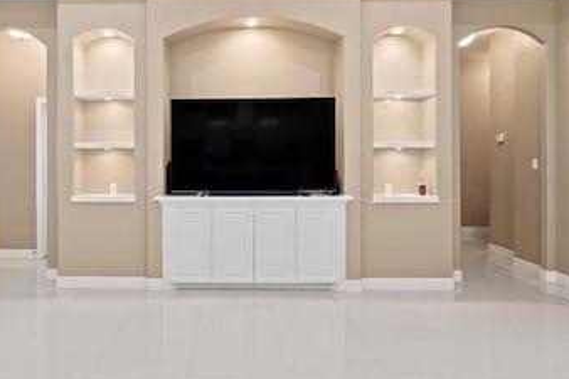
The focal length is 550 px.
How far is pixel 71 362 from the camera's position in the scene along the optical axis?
11.3 ft

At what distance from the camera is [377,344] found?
159 inches

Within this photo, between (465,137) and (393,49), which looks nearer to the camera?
(393,49)

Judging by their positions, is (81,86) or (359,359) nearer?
(359,359)

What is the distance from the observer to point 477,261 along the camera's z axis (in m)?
7.40

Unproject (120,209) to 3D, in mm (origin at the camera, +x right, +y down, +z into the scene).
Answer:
(-1689, 203, 5505)

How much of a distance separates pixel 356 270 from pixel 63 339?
2.90 meters

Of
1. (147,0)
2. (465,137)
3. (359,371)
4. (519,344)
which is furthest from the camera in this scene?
(465,137)

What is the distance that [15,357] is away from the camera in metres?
3.49

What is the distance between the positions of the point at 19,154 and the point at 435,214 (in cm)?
516

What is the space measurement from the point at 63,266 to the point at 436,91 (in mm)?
4199

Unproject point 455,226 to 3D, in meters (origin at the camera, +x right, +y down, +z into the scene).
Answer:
(1.75, 0.37, 6.00)

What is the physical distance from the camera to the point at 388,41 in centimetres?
602

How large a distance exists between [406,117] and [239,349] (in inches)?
134

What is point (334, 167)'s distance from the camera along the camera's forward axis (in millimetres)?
5679

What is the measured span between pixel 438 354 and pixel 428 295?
1.73 meters

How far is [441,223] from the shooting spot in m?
5.75

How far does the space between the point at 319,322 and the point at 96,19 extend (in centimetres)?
366

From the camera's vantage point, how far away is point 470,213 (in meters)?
9.36

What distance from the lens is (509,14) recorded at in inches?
238

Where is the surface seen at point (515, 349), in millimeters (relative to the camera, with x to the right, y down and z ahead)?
(1551, 1074, 4023)

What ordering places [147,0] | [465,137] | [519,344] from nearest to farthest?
[519,344] → [147,0] → [465,137]

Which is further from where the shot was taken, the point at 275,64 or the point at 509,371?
the point at 275,64
